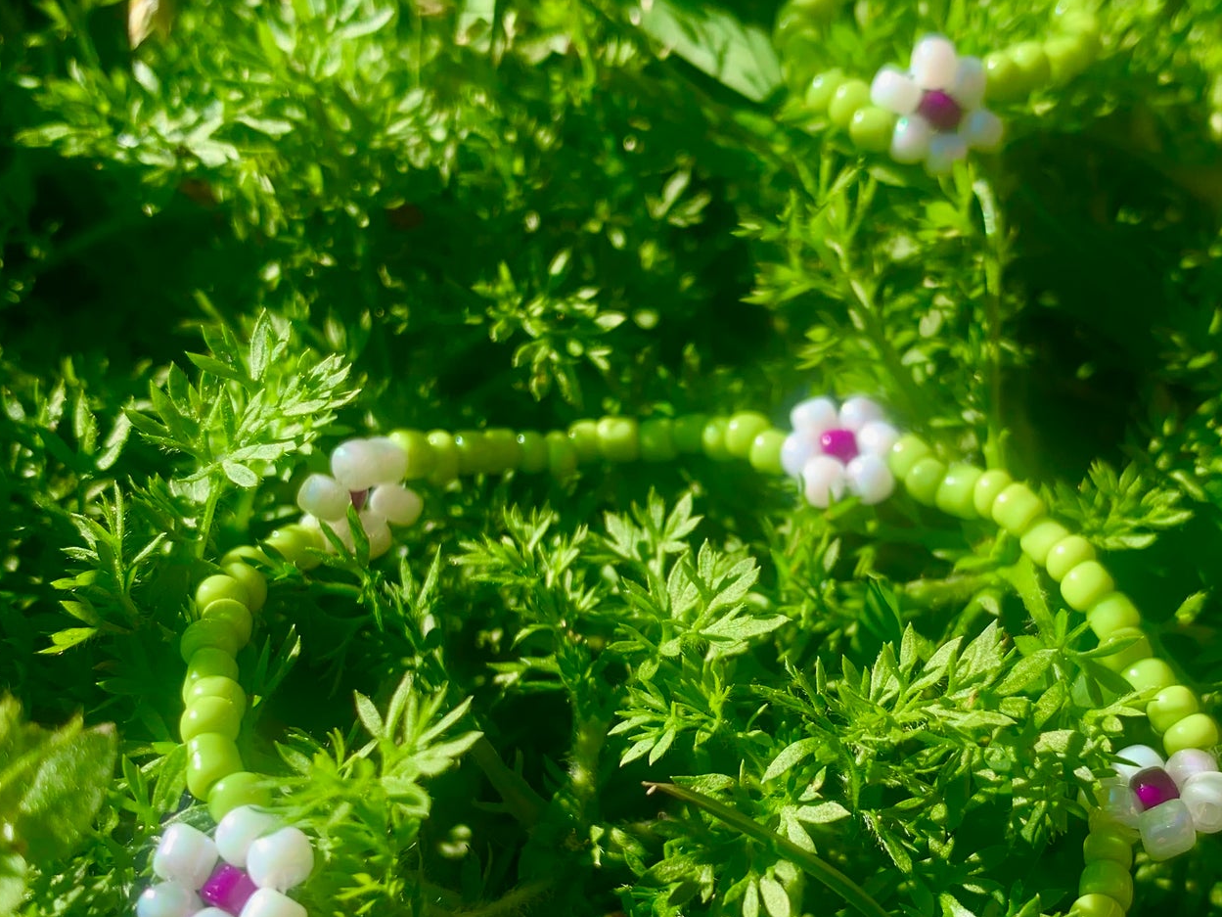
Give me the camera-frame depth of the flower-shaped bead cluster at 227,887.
12.8 cm

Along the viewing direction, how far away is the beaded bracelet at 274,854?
12.4 cm

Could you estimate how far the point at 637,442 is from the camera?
15.9 cm

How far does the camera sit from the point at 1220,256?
16.6 cm

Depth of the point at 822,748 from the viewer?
13.3 cm

